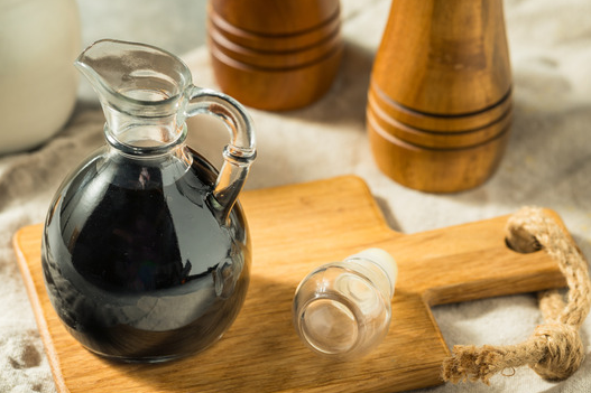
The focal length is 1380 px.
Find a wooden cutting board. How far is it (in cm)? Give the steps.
Pixel: (269, 328)
Edge pixels: (58, 391), (543, 252)
Size in pixels = √((543 − 58)² + (391 − 252)²) = 505 px
True size ≈ 25.1 cm
Distance from the camera = focal length × true size ÷ size in pixels = 1380 × 25.1 ÷ 505 = 68.6 cm
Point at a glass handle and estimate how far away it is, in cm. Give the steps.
Pixel: (234, 146)
Edge pixels: (218, 92), (228, 216)
Size in pixels = √((228 − 218)² + (216 − 92)²) = 124 px
True size ≈ 5.5 cm
Distance from the camera = focal length × true size ÷ size in pixels = 1380 × 5.5 ÷ 124 = 61.2 cm
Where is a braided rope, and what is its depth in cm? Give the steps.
Pixel: (556, 312)
Edge pixels: (511, 373), (568, 234)
Size in pixels = √((568 − 511)² + (373 − 234)²) = 150 px
True size ≈ 7.4 cm
Distance from the camera = focal length × true size ÷ size in pixels = 1380 × 7.4 ÷ 150 = 68.1 cm
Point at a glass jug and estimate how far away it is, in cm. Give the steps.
Pixel: (149, 215)
Edge pixels: (142, 361), (156, 49)
Size in pixels = √((156 − 142)² + (361 − 49)²) = 312 px
True size ≈ 13.9 cm
Distance from the camera = focal length × true size ÷ size in pixels = 1380 × 13.9 ÷ 312 = 61.5 cm
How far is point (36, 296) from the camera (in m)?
0.70
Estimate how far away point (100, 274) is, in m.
0.61
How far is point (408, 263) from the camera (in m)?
0.73
